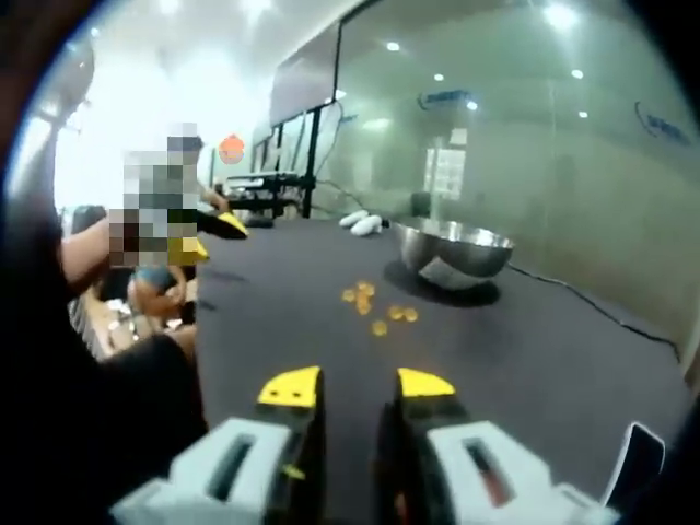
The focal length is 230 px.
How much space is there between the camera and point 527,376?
6.10 inches

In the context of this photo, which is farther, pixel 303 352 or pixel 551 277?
pixel 551 277

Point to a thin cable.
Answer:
(593, 304)

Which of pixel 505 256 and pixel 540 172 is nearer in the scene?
pixel 505 256

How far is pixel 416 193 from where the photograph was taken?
33.23 inches

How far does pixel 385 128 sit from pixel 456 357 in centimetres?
100.3

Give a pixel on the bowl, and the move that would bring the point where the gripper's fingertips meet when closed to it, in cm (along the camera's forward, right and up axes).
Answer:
[454,249], offset (12.4, 9.8, 7.3)

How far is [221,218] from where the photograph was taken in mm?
248

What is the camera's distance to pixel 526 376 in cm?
15.6

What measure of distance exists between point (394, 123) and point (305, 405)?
3.421 ft

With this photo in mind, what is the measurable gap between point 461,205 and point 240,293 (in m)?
0.695

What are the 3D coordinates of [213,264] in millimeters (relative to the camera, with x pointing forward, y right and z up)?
(337, -251, 2)

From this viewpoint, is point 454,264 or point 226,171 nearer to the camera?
point 454,264

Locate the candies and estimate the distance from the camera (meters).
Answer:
(378, 327), 0.228 meters

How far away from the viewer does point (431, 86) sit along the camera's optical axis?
0.657 meters

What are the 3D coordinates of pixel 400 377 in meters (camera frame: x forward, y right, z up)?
(0.103, 0.020, -0.055)

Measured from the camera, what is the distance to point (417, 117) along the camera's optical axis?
75.4 cm

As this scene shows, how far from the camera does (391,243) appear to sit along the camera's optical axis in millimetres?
597

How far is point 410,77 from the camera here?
71.6 cm

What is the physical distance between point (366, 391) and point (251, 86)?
397.5 centimetres
